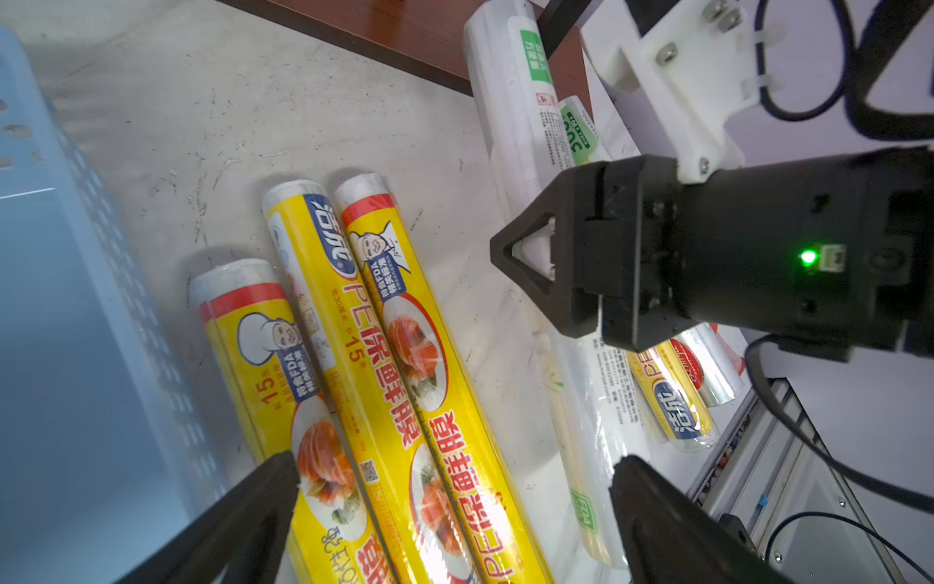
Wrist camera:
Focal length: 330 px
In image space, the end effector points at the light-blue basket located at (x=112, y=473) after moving down.
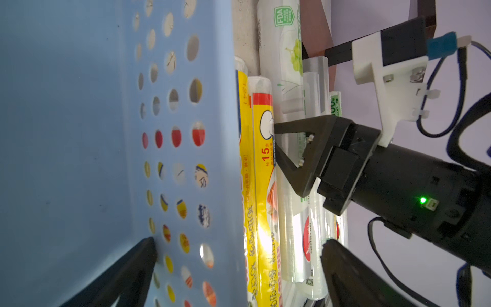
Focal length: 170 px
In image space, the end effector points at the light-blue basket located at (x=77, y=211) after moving up.
